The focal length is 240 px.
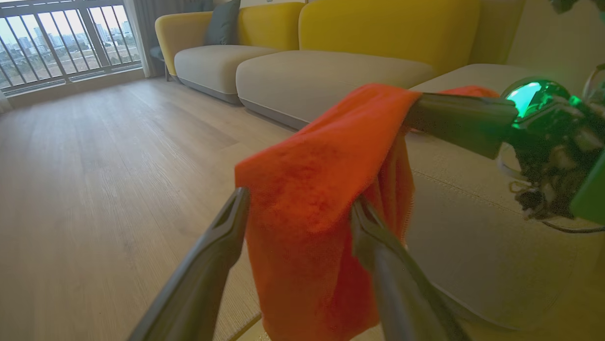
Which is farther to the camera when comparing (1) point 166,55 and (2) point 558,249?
(1) point 166,55

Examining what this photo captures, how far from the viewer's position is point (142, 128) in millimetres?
1677

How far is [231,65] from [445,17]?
1.372 meters

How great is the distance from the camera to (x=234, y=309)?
2.008 feet

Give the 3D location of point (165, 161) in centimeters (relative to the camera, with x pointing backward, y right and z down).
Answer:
(-127.2, -72.5, -4.8)

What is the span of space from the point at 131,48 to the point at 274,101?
3075 mm

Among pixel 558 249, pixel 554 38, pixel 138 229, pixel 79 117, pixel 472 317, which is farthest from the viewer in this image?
pixel 79 117

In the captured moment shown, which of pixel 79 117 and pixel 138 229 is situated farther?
pixel 79 117

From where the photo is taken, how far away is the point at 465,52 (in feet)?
4.004

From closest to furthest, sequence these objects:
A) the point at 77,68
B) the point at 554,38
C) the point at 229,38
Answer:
the point at 554,38 → the point at 229,38 → the point at 77,68

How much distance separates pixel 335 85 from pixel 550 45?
3.778 ft

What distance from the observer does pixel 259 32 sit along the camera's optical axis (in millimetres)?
2185

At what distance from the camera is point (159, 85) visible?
2731 mm

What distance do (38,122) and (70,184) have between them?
1487 millimetres

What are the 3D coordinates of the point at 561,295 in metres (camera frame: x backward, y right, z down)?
(-0.364, 0.417, 0.203)

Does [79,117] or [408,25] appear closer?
[408,25]

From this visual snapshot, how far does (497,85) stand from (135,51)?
13.479ft

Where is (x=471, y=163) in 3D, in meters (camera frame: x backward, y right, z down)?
(-0.417, 0.297, -0.012)

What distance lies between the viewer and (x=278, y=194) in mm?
120

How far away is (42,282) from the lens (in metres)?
0.704

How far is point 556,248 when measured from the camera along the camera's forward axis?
1.090ft

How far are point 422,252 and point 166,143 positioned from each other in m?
1.469

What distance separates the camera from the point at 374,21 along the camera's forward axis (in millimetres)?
1403
